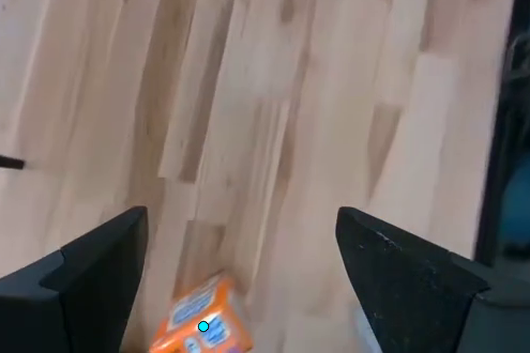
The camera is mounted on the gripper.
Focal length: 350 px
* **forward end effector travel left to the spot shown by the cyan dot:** 11.0 cm
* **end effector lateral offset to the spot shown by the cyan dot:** 1.9 cm left
